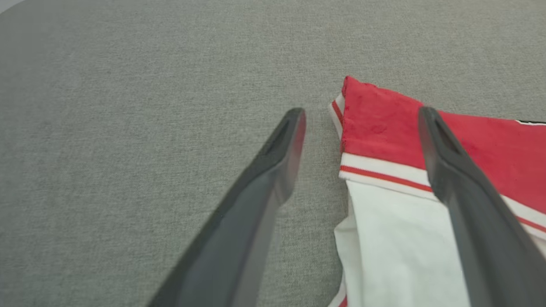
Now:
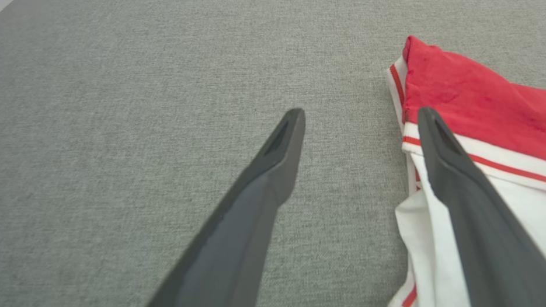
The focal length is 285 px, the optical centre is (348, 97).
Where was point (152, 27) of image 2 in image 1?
[114, 65]
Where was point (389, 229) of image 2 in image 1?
[330, 247]
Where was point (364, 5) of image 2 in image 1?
[317, 38]
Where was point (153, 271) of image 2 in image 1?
[119, 298]
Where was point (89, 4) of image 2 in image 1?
[51, 41]
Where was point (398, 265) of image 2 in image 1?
[337, 278]
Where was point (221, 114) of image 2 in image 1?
[180, 150]
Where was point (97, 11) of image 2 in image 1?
[60, 49]
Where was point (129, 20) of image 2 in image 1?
[92, 58]
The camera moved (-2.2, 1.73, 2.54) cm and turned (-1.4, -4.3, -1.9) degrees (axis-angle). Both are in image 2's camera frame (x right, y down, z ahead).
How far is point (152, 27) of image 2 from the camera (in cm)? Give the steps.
Same point in image 1: (114, 65)
Lens distortion: too large to triangulate
Estimated depth ≈ 23.0 cm
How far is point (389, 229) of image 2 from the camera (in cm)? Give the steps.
Same point in image 1: (330, 247)
Lens distortion: small
Without the rotation = (330, 247) rotated by (1.4, 4.3, 1.9) degrees = (347, 238)
Parallax in x = 347 − 389 = -42 px
Pixels from centre = 347 − 348 = -1 px
Depth = (focal length × move right − pixels from centre × move ahead) ÷ parallax = (285 × (-2.2) − (-1) × 2.54) ÷ (-42) = (-627 − (-2.54)) ÷ (-42) = -624.46 ÷ (-42) = 14.9 cm
